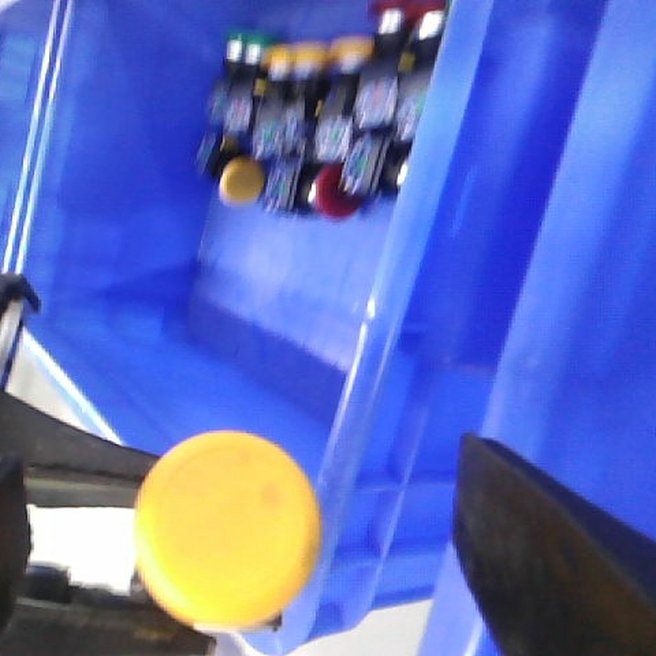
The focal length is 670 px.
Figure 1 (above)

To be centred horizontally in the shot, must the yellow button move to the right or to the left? right
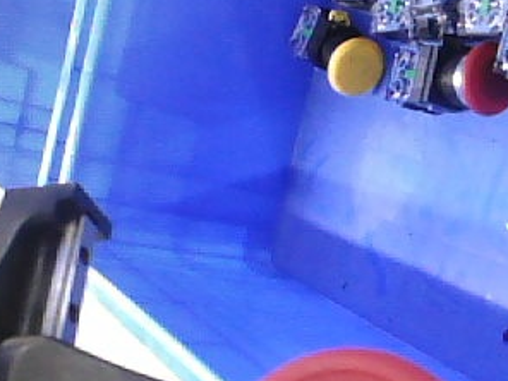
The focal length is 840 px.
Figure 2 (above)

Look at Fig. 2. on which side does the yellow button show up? right
